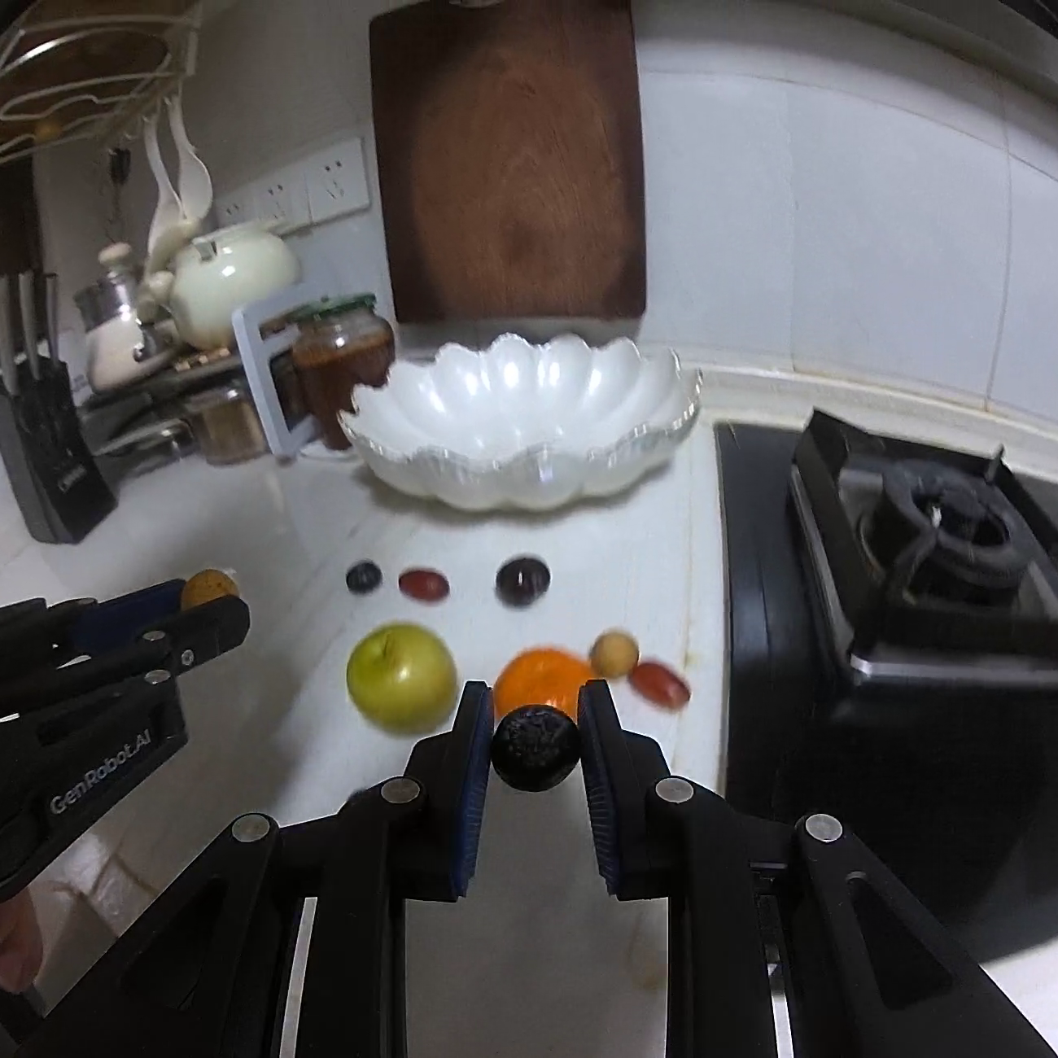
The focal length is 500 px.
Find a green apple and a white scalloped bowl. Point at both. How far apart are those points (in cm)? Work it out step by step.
Green apple: pixel (398, 670), depth ≈ 19.3 cm
White scalloped bowl: pixel (516, 424), depth ≈ 45.4 cm
Difference in the image plane ≈ 17.4 cm
Depth difference = 45.4 - 19.3 = 26.1 cm
Distance = sqrt(difference in the image plane^2 + depth difference^2) = sqrt(17.4^2 + 26.1^2) = 31.4 cm
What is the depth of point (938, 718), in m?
0.176
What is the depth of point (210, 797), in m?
0.185
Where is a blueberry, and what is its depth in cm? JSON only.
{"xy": [362, 578], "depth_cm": 29.2}
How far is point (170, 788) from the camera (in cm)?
18.6
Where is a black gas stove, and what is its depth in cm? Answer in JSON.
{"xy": [955, 640], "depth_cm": 17.7}
